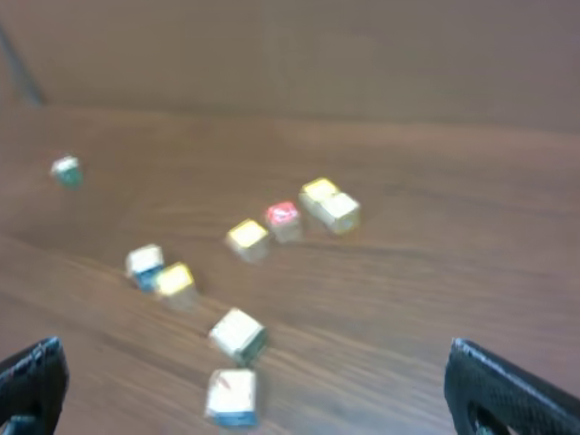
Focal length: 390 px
Query: Report the depth value at the plain brown backdrop seen at (355, 48).
Result: 556 mm
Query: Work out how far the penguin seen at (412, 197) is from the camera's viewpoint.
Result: no penguin in view
